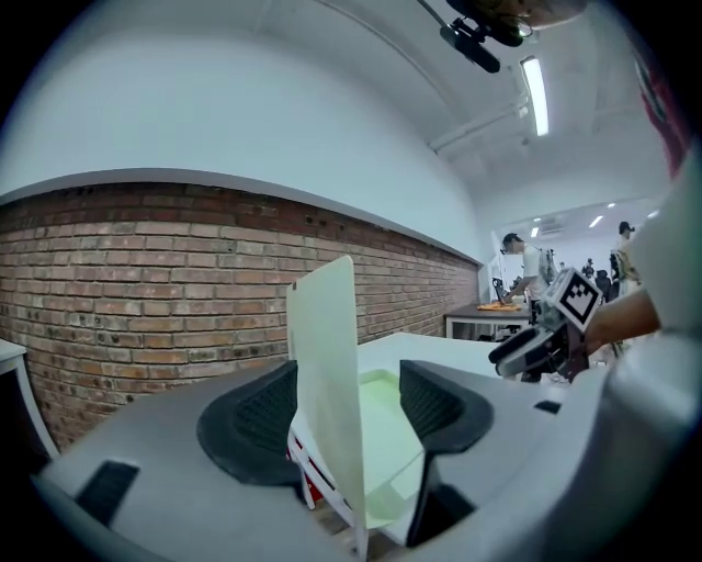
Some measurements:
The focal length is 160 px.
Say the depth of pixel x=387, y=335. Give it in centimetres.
Around 106.2 cm
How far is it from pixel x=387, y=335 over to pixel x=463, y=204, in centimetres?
Around 249.9 cm
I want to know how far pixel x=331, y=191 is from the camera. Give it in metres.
Around 0.728 m
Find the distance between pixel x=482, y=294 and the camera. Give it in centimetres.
Around 269.7 cm
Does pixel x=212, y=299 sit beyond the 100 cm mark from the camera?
Nope
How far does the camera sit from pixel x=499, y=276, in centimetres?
Around 273.4 cm
